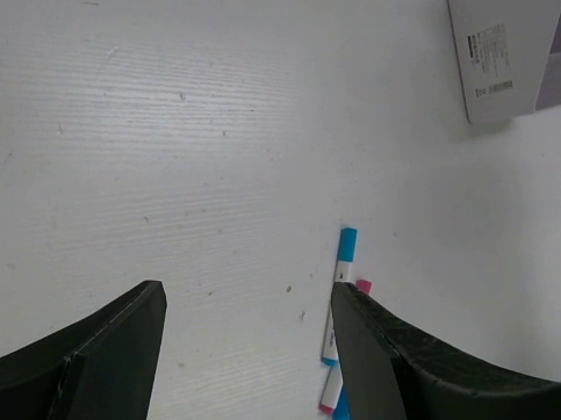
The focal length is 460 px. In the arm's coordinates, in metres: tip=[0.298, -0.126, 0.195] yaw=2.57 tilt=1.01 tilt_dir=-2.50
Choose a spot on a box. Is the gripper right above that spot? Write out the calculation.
Box: pixel (511, 38)
Spot straight below the gripper: (125, 271)
Gap right in the picture ~ 0.338 m
Gap up in the picture ~ 0.212 m
Picture right, in the arm's axes = (cos(yaw), sin(yaw)) = (cos(2.57), sin(2.57)) = (-0.841, 0.541)
Picture up, in the arm's axes = (-sin(yaw), cos(yaw)) = (-0.541, -0.841)
Move = gap right * picture right + gap up * picture up = 0.338 * (-0.841, 0.541) + 0.212 * (-0.541, -0.841) = (-0.399, 0.005) m
Target = tip + move = (0.298, -0.126) + (-0.399, 0.005) = (-0.101, -0.121) m
Length of the move = sqrt((-0.399)**2 + 0.005**2) = 0.399 m
Lined up (within 0.02 m)? 0.399 >= 0.02, so no
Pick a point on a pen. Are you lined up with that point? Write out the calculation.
Pen: pixel (345, 261)
Spot straight below the gripper: (125, 271)
Gap right in the picture ~ 0.189 m
Gap up in the picture ~ 0.004 m
Picture right, in the arm's axes = (cos(yaw), sin(yaw)) = (cos(2.57), sin(2.57)) = (-0.841, 0.541)
Picture up, in the arm's axes = (-sin(yaw), cos(yaw)) = (-0.541, -0.841)
Move = gap right * picture right + gap up * picture up = 0.189 * (-0.841, 0.541) + 0.004 * (-0.541, -0.841) = (-0.161, 0.099) m
Target = tip + move = (0.298, -0.126) + (-0.161, 0.099) = (0.137, -0.027) m
Length of the move = sqrt((-0.161)**2 + 0.099**2) = 0.189 m
Lined up (within 0.02 m)? 0.189 >= 0.02, so no
